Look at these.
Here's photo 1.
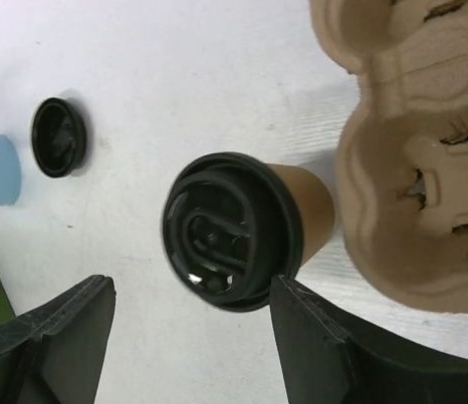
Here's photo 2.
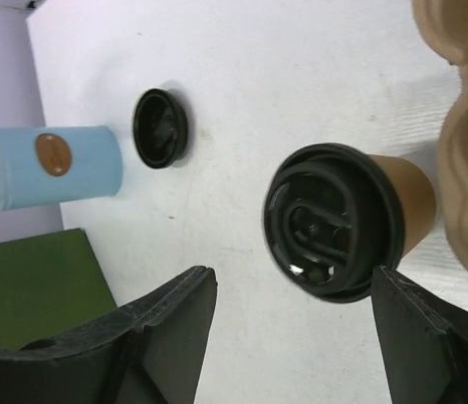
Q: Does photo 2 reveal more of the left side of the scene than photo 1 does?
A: yes
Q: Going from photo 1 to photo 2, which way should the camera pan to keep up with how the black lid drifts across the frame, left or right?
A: right
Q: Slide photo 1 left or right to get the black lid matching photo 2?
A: right
